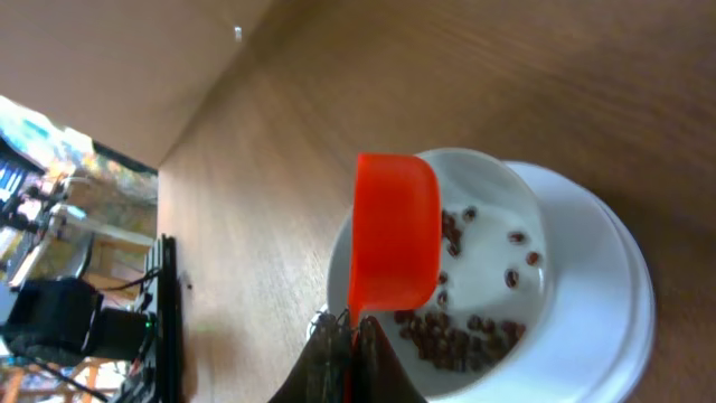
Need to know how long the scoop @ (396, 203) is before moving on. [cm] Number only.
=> 4.3
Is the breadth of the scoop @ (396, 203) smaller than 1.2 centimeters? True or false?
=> false
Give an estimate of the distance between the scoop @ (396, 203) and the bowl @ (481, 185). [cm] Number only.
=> 11.0
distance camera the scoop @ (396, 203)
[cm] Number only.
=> 9.6
